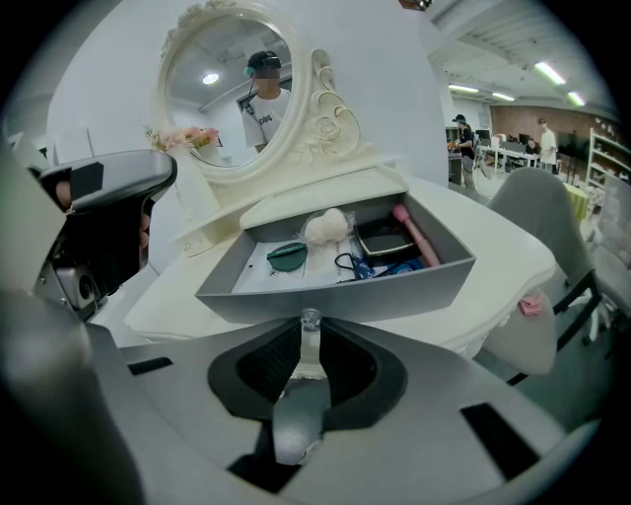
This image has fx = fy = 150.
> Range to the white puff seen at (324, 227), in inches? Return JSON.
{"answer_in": 7.1}
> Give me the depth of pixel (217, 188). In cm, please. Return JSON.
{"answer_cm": 41.8}
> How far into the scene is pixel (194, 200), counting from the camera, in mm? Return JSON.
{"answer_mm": 368}
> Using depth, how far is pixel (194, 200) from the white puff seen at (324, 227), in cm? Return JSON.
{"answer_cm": 43.5}
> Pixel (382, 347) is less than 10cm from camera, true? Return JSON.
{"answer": true}
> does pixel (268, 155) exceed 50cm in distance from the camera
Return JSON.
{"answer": false}
